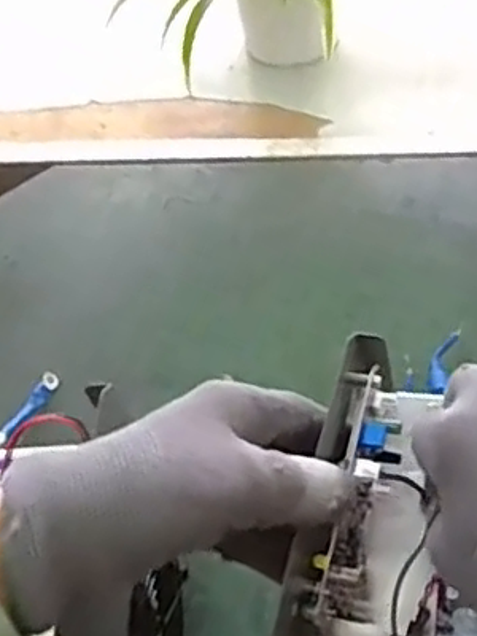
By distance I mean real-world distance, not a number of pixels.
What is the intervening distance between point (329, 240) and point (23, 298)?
0.243 metres

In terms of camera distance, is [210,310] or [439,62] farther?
[439,62]

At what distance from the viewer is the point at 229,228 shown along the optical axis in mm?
739

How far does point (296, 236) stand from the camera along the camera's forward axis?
0.721 meters

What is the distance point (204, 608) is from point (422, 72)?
50.1cm

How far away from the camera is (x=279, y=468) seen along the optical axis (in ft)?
1.151

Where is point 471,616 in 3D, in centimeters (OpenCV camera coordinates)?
(10.1, 12.8, 38.9)

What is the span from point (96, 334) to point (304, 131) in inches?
10.13

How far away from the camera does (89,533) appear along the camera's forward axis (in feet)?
1.079

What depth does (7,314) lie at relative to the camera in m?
0.726

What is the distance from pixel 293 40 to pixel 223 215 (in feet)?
0.597

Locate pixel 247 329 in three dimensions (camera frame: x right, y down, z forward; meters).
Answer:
(0.008, 0.008, 0.692)

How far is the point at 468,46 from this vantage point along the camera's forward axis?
816 millimetres

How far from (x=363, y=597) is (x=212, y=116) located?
516mm

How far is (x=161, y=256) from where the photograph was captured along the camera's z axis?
0.739 meters

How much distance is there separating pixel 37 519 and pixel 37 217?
0.480m

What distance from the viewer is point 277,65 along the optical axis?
2.776 ft

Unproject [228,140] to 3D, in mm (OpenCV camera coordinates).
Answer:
(-9, -160, 800)

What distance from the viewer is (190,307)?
0.714 m
